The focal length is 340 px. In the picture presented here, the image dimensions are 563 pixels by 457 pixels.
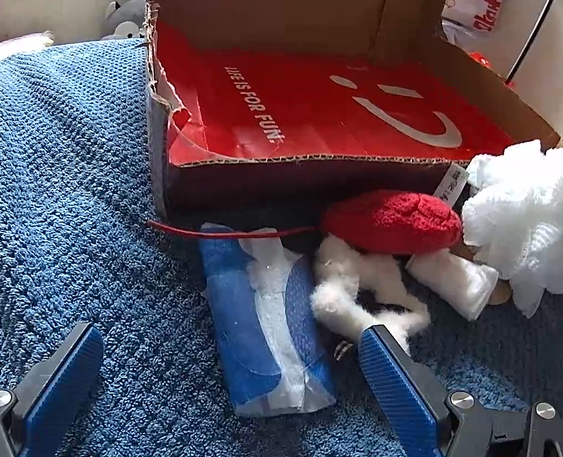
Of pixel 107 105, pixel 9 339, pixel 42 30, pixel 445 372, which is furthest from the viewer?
pixel 42 30

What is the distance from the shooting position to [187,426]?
0.10 meters

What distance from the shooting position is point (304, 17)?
0.34 meters

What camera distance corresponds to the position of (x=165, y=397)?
0.337 ft

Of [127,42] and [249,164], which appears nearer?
[249,164]

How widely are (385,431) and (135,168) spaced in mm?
180

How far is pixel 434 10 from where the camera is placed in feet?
1.14

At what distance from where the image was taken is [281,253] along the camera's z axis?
140 millimetres

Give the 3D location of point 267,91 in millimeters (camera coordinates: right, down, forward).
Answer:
(-9, -118, 277)

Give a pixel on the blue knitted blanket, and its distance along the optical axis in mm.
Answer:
(13, 225), 122 mm

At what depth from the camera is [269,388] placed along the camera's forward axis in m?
0.10

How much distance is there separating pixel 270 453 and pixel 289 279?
0.218 ft

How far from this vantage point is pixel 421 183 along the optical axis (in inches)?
7.39

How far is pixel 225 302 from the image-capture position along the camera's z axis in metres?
0.11

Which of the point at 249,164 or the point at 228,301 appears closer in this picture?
the point at 228,301

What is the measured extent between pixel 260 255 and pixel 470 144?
11.64 inches

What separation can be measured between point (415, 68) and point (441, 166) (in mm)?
311

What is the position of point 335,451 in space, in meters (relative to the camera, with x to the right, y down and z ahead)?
(0.022, 0.079, 0.102)
